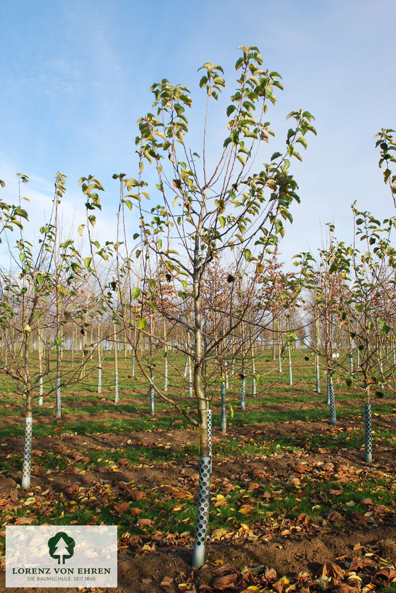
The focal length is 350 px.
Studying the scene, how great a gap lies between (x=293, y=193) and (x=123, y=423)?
28.8 ft

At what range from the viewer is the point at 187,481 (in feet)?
20.1

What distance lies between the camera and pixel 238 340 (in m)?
3.95

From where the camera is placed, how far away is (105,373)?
2083 cm

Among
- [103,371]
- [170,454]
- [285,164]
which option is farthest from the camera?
[103,371]

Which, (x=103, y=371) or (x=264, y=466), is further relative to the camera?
(x=103, y=371)

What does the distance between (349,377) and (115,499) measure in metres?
4.05

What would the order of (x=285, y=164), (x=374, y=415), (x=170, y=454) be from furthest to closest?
1. (x=374, y=415)
2. (x=170, y=454)
3. (x=285, y=164)

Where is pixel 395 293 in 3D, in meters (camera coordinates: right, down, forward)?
(3.70, -0.06, 6.55)

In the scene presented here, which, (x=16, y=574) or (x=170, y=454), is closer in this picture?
(x=16, y=574)

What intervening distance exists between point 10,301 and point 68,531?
4.14m

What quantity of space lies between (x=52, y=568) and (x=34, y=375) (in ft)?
9.80

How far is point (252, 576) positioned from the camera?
11.2 feet

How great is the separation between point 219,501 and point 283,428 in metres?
4.36

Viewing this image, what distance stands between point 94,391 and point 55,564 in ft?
38.7

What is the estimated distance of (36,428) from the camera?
9469 millimetres

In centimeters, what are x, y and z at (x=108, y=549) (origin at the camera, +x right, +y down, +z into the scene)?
(-106, 298, 412)

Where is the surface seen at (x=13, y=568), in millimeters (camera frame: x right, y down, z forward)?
(-1991, 2930, 3768)

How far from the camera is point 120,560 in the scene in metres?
3.84

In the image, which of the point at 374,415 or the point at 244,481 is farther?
the point at 374,415

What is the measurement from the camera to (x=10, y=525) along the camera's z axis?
14.8 feet

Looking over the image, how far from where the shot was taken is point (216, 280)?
7.08m

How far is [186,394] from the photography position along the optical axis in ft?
48.1
